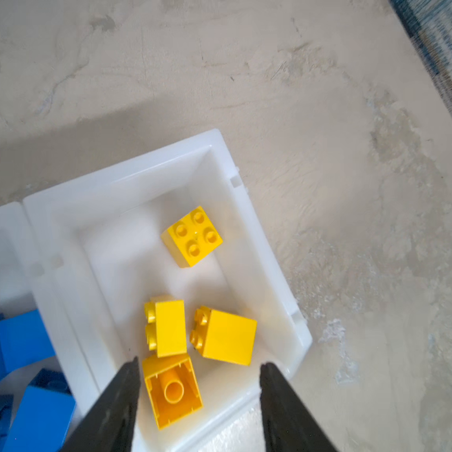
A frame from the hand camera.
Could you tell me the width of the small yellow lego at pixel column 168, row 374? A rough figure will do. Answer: Around 3 cm.
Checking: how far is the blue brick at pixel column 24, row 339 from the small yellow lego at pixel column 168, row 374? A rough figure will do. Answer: Around 10 cm.
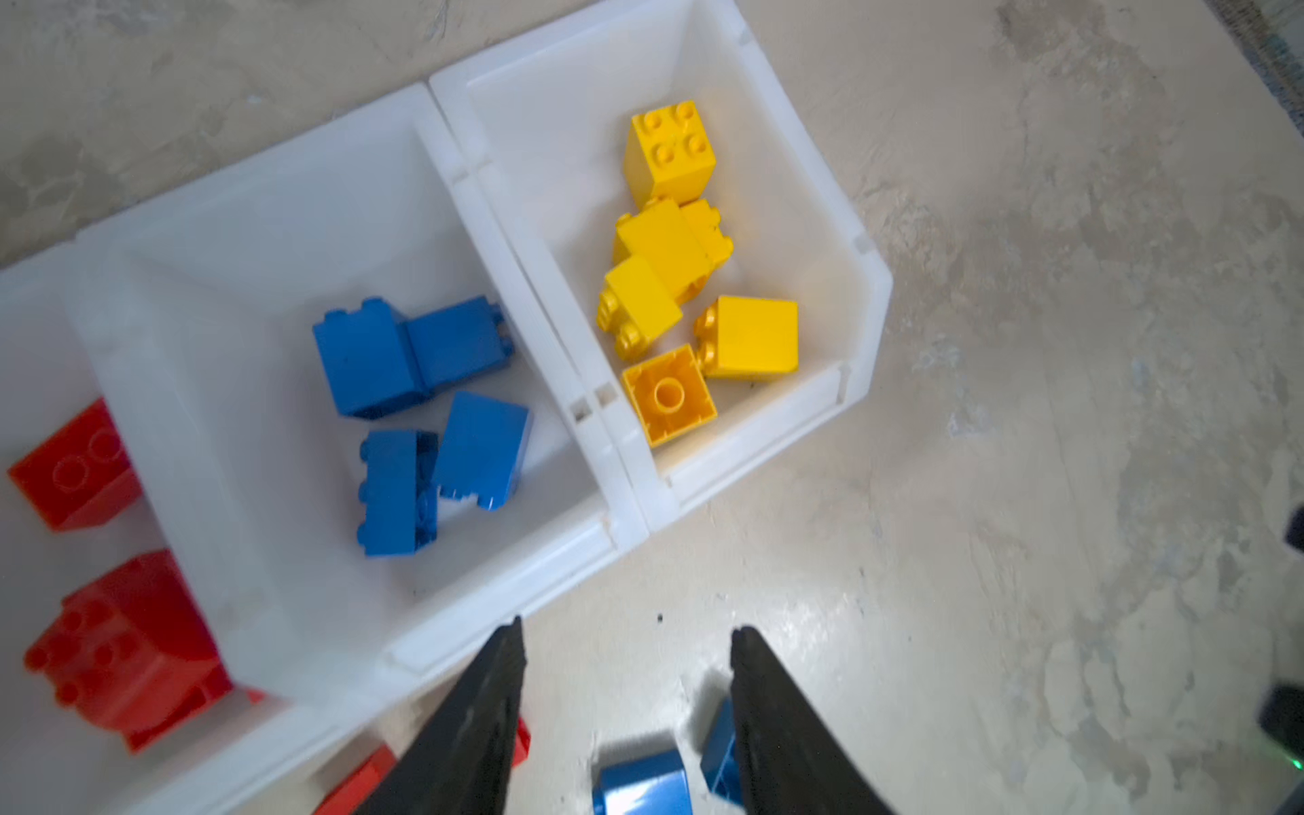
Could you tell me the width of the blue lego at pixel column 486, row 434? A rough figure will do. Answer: Around 3 cm.
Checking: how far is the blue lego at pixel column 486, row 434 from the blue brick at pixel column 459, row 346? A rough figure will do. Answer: Around 4 cm.
